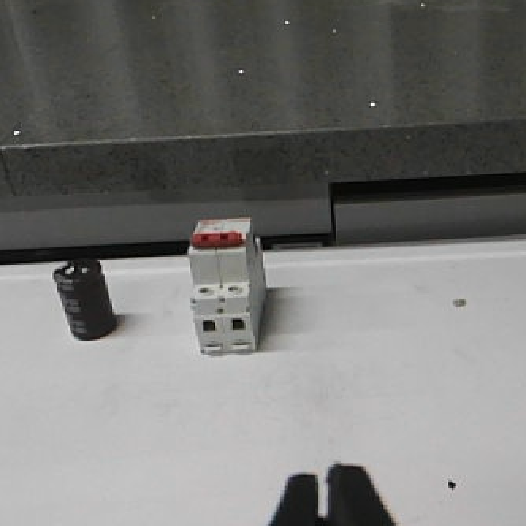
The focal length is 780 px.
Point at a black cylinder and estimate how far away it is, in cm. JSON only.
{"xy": [80, 281], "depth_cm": 48.5}
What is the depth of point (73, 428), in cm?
43.3
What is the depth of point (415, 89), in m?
0.59
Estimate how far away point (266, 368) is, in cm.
46.5
